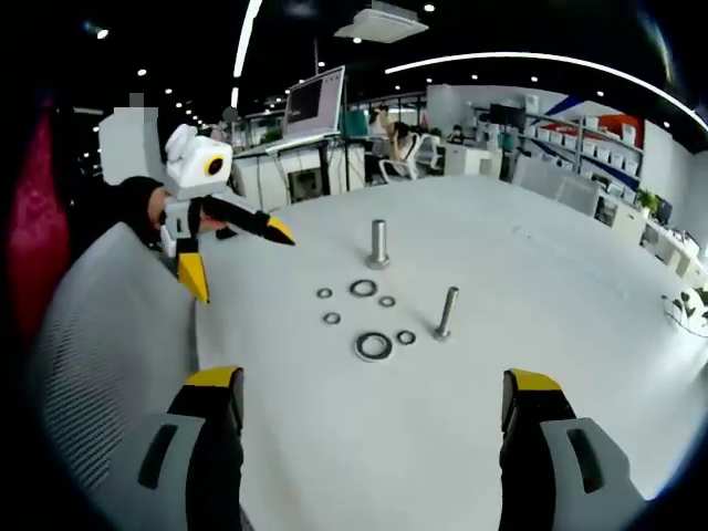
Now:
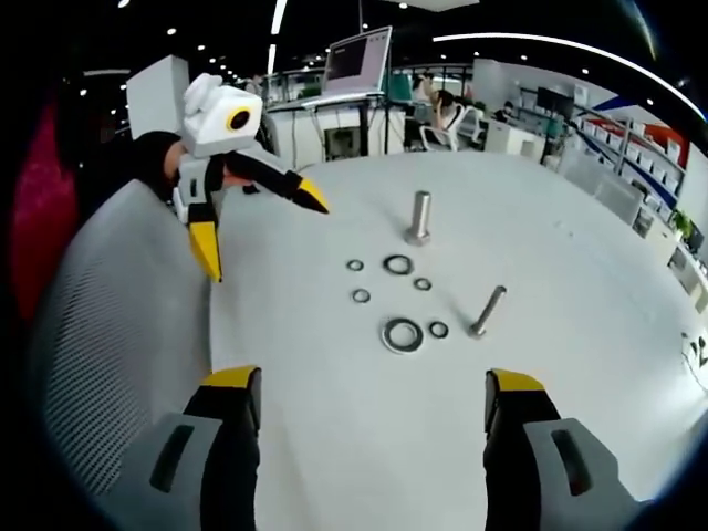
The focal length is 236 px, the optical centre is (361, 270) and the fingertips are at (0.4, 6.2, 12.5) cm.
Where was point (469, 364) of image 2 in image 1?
[438, 364]
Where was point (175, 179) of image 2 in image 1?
[160, 220]
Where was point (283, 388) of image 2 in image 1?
[270, 401]
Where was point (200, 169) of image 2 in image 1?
[183, 210]
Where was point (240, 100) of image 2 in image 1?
[215, 148]
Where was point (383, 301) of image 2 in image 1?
[352, 320]
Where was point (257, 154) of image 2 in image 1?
[229, 197]
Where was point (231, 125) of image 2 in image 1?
[208, 171]
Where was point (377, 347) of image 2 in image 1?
[351, 359]
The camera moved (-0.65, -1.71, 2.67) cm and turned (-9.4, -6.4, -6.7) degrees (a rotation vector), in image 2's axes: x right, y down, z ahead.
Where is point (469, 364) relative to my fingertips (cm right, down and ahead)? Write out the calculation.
Same point in image 1: (438, 364)
Lens distortion: too large to triangulate
Estimated depth ≈ 16.9 cm
Right of the camera ≈ 9.0 cm
Down from the camera ≈ 7.8 cm
From the fingertips = (right, down, depth) - fingertips = (9.0, 7.8, 16.9) - (0.4, 6.2, 12.5) = (8.6, 1.6, 4.4) cm
Between the fingers? no
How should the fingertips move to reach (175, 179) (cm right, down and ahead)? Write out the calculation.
Same point in image 1: (160, 220)
Lens distortion: too large to triangulate
Estimated depth ≈ 16.1 cm
Right of the camera ≈ -17.8 cm
Down from the camera ≈ -8.7 cm
From the fingertips = (right, down, depth) - fingertips = (-17.8, -8.7, 16.1) - (0.4, 6.2, 12.5) = (-18.2, -14.9, 3.6) cm
Between the fingers? no
